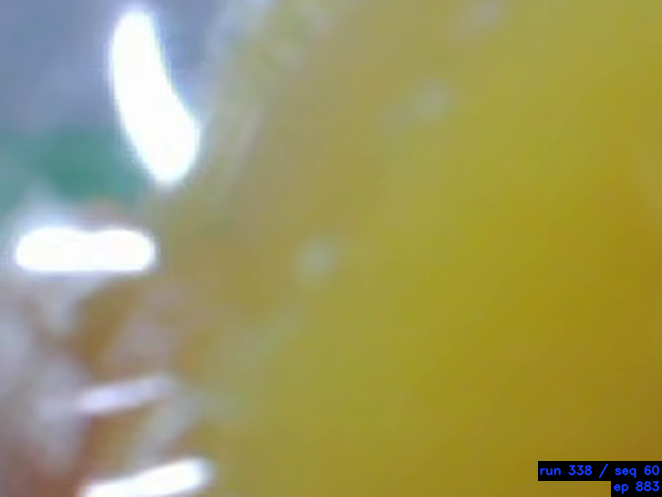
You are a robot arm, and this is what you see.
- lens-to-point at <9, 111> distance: 0.328 m.
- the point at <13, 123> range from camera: 0.327 m.
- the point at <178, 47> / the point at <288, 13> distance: 0.037 m.
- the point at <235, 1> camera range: 0.345 m.
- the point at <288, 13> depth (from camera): 0.342 m.
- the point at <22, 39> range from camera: 0.331 m.
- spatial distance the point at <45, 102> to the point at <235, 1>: 0.069 m.
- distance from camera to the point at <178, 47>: 0.340 m.
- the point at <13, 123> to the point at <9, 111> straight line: 0.004 m.
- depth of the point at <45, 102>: 0.331 m.
